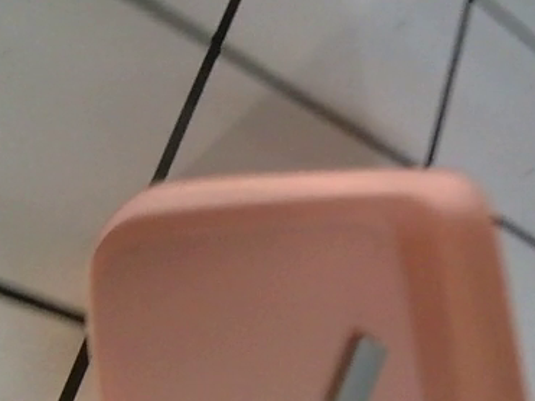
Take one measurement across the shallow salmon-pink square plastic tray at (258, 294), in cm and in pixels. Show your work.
Real size ≈ 13.5 cm
Edges: (99, 381), (521, 366)
Apparent size = sqrt((521 - 99)^2 + (381 - 366)^2) = 422 px
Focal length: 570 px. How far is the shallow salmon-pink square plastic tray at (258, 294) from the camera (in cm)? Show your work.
Depth = focal length * real size / apparent size = 570 * 13.5 / 422 = 18.2 cm
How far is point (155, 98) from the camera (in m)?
0.182
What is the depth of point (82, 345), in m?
0.160
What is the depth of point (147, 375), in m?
0.165
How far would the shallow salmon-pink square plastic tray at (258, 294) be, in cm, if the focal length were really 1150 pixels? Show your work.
Depth = focal length * real size / apparent size = 1150 * 13.5 / 422 = 36.8 cm
